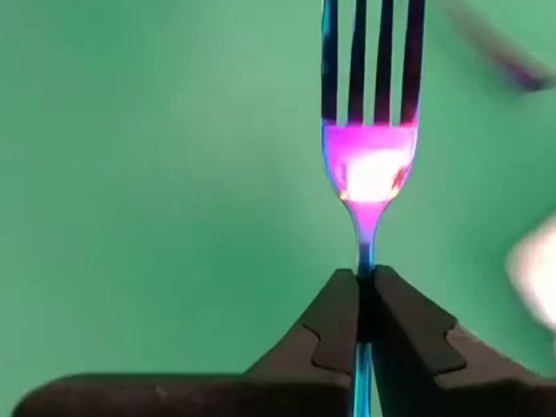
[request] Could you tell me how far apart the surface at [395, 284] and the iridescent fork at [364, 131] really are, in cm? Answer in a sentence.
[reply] I get 3.6 cm.
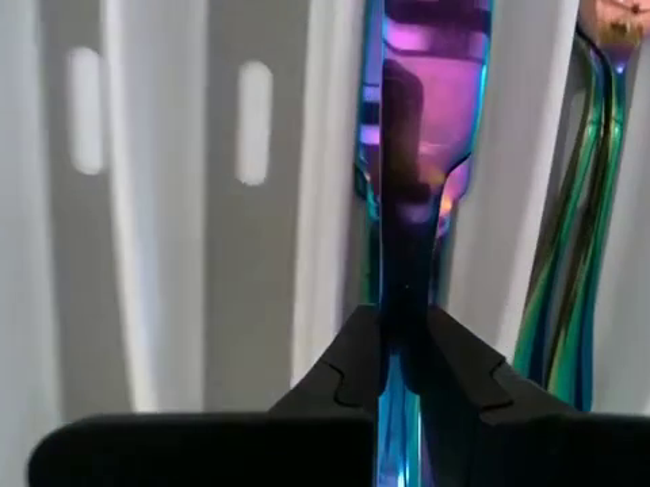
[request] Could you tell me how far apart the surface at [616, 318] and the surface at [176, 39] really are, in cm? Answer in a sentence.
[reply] I get 18.7 cm.
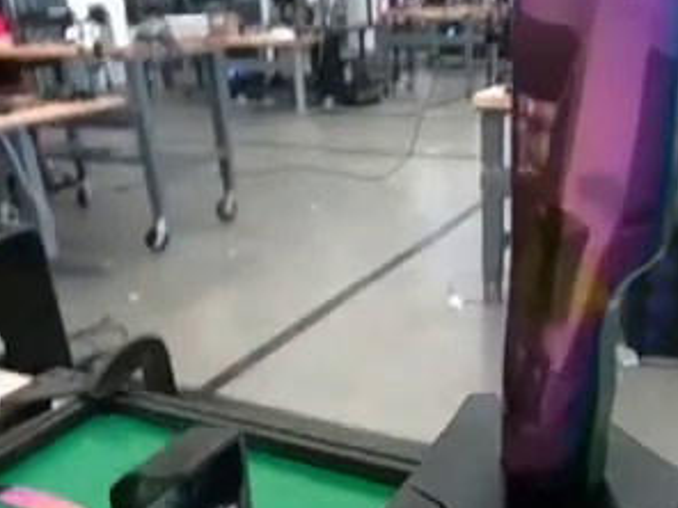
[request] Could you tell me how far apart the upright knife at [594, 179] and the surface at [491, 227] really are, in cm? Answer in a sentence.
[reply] I get 312.9 cm.
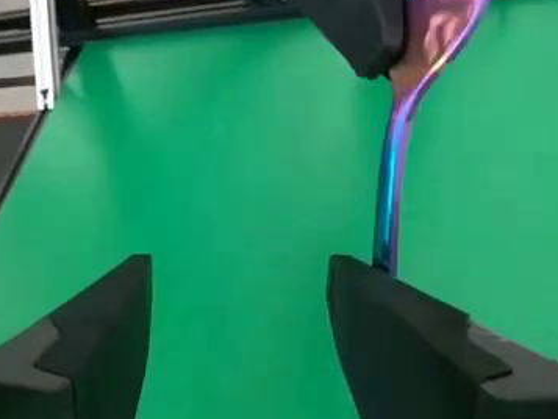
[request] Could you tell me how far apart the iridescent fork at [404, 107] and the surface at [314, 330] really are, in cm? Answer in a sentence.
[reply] I get 22.8 cm.
